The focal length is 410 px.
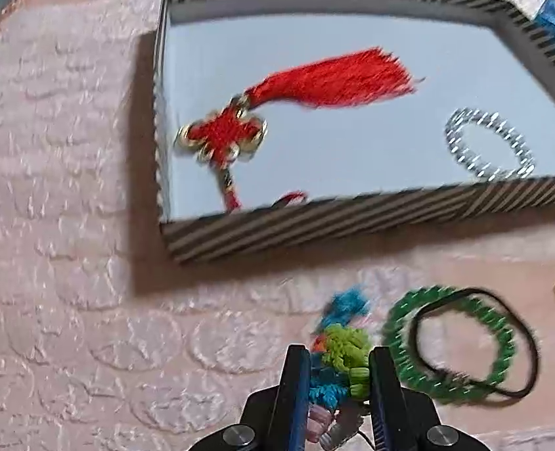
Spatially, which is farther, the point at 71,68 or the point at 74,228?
the point at 71,68

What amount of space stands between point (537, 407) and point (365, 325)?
3.91 inches

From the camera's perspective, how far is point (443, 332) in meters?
0.175

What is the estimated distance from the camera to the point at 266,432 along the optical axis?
0.081 m

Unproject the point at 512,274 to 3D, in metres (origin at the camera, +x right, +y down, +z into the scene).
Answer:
(0.128, 0.025, 0.194)

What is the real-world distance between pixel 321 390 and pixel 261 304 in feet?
0.232

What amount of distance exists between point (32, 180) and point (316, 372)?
0.660 feet

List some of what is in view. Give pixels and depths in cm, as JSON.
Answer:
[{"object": "pink-clothed desk", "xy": [14, 262], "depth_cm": 18.5}]

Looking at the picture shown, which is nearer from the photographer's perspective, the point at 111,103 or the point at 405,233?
the point at 405,233

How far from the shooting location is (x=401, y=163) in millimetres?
227

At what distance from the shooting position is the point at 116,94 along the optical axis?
25.4 cm

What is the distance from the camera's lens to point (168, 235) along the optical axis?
0.538 ft

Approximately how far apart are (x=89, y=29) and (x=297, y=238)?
0.276 meters

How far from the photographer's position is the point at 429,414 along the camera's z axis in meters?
0.082

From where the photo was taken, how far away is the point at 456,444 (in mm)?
68

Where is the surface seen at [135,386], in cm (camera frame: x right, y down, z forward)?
(-6.3, 6.7, 15.8)

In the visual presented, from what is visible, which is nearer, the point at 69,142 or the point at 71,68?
the point at 69,142

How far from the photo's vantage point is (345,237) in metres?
0.200
